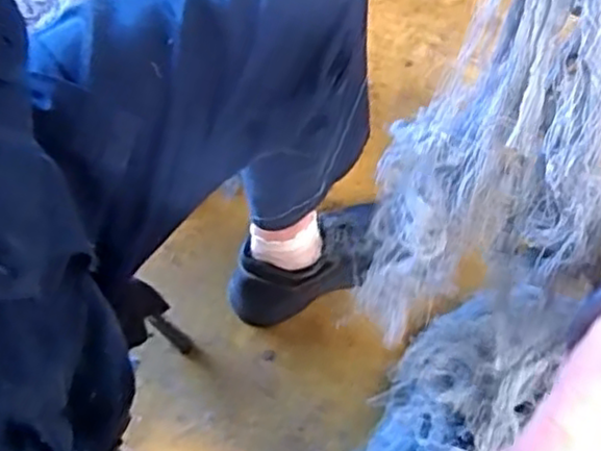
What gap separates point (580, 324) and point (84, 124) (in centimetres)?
36.5

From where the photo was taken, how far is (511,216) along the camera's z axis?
457 millimetres

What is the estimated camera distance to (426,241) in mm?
472

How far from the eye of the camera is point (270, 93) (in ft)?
1.825

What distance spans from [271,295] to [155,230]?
294 millimetres

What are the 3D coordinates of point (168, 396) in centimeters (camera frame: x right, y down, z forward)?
(-15.3, 19.9, 89.2)

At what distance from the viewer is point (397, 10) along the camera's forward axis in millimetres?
1190

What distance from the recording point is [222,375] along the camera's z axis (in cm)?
88.9

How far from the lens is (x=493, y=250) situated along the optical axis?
48.7 cm

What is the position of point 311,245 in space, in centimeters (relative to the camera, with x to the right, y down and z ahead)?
(1.7, 2.1, 84.7)

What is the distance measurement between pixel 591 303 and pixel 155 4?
0.388m

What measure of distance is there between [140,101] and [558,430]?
372 mm

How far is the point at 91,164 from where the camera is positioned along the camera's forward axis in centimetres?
52.0

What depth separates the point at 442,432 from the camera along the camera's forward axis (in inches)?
29.26

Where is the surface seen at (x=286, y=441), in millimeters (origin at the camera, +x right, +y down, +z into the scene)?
(-11, 243, 847)

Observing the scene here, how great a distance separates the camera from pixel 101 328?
0.454m
